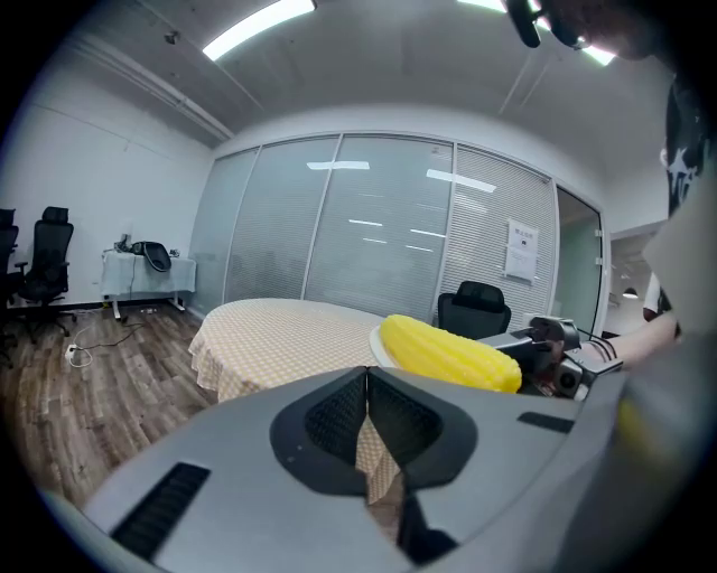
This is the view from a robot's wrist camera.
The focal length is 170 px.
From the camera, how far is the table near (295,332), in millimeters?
593 mm
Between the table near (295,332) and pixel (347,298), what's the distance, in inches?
31.9 in
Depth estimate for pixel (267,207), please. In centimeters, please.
154.2 cm
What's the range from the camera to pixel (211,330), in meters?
0.410 m
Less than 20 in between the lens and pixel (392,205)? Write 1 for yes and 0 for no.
0
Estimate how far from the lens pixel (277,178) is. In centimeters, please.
152.0 cm
